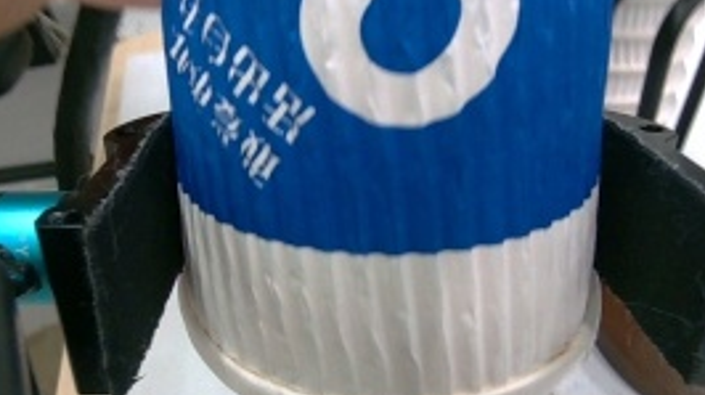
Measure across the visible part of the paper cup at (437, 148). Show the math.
True size ≈ 6.2 cm
Opposite edges: (178, 148), (597, 148)
Size in pixels = 597 − 178 = 419 px
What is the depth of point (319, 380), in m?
0.082
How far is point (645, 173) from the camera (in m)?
0.090
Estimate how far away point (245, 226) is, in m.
0.081
